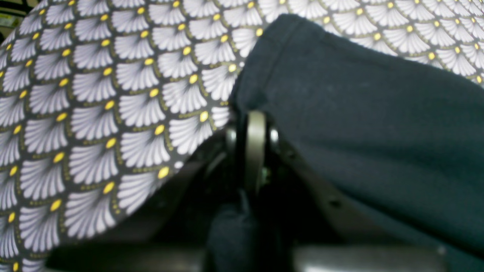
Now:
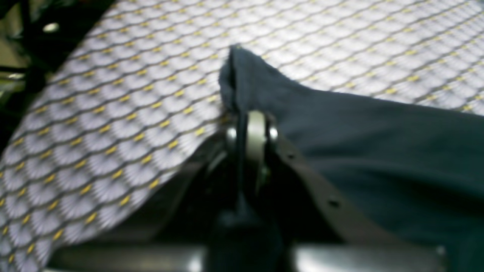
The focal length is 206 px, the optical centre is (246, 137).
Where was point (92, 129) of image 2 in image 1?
[47, 80]
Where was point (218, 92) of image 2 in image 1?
[243, 60]
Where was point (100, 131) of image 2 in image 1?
[56, 85]
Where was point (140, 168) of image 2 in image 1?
[99, 156]
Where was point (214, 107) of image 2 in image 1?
[230, 82]
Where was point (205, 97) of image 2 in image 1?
[221, 63]
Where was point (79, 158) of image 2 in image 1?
[16, 121]
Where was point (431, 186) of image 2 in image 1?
out of view
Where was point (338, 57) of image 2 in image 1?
[437, 43]
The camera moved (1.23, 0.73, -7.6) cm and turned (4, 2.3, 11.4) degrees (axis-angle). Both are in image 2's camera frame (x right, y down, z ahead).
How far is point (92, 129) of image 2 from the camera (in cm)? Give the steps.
In image 1: (47, 80)
Lens distortion: small
With the camera's turn undone = (47, 80) rotated by (-4, -2.3, -11.4) degrees = (26, 135)
Disparity in x = 26 - 92 = -66 px
Pixels from centre = 26 - 246 = -220 px
Depth = (focal length * move right - pixels from centre * move ahead) / disparity = (206 * 1.23 - (-220) * (-7.6)) / (-66) = (253.38 - 1672) / (-66) = -1418.62 / (-66) = 21.5 cm
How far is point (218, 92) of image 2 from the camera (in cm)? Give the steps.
In image 1: (243, 60)
Lens distortion: small
With the camera's turn undone = (243, 60) rotated by (-4, -2.3, -11.4) degrees = (221, 79)
Disparity in y = 79 - 92 = -13 px
Pixels from centre = 79 - 137 = -58 px
Depth = (focal length * move down - pixels from centre * move ahead) / disparity = (206 * 0.73 - (-58) * (-7.6)) / (-13) = (150.38 - 440.8) / (-13) = -290.42 / (-13) = 22.3 cm
